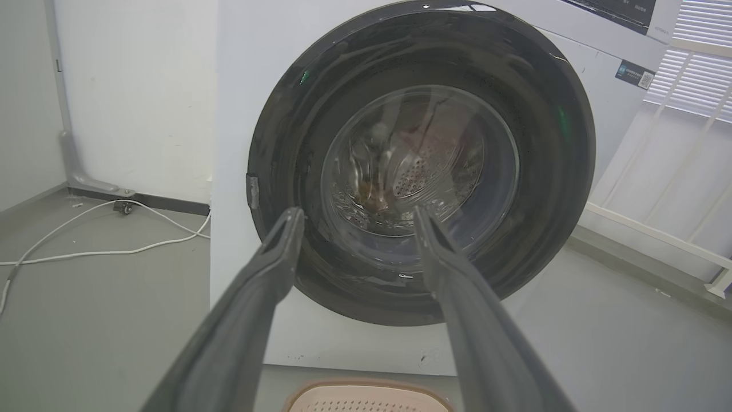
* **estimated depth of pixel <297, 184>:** 41.2 cm.
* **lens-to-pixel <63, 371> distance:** 51.5 cm.
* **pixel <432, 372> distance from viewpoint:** 65.9 cm.
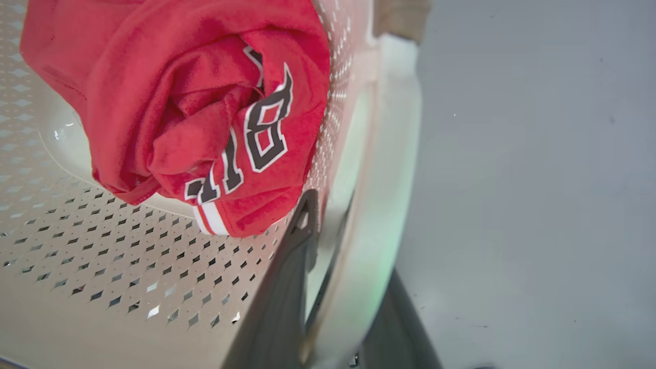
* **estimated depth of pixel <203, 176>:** 15.9 cm.
